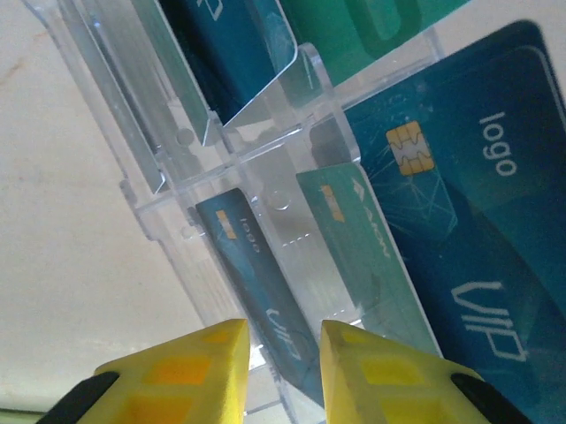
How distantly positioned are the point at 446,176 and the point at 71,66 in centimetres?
16.5

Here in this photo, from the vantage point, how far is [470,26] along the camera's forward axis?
15.5 centimetres

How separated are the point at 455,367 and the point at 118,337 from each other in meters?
0.16

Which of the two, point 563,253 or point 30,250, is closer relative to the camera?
point 563,253

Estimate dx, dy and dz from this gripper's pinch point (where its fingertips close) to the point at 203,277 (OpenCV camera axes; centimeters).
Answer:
(-3.9, -0.1, 7.7)

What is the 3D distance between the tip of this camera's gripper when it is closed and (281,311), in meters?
0.02

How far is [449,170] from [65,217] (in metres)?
0.17

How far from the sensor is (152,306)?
17.4 cm

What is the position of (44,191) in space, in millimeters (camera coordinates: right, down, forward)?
(-113, -10, 164)

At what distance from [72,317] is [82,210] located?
56mm

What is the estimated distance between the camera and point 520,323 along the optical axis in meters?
0.07

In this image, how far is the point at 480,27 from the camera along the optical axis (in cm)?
15.5

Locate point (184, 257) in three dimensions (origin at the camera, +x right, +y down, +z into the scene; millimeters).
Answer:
(-47, 22, 170)

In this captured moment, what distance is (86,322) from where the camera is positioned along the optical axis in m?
0.17

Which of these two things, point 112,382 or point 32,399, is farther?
point 32,399

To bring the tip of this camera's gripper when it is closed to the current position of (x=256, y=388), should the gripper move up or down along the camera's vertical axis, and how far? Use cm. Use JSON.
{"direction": "down", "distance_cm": 5.8}

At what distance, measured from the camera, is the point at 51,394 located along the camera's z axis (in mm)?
180

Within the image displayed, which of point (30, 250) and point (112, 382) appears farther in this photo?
point (30, 250)

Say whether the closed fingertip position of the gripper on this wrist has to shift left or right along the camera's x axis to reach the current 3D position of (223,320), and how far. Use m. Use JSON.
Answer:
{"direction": "left", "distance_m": 0.030}

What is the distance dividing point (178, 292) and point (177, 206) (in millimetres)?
44

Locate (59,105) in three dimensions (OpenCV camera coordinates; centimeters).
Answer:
(-10.2, -4.9, 15.8)

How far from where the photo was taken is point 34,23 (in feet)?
0.50

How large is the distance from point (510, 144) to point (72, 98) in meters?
0.17

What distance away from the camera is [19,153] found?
0.16m

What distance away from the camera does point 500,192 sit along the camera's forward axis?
6.4cm
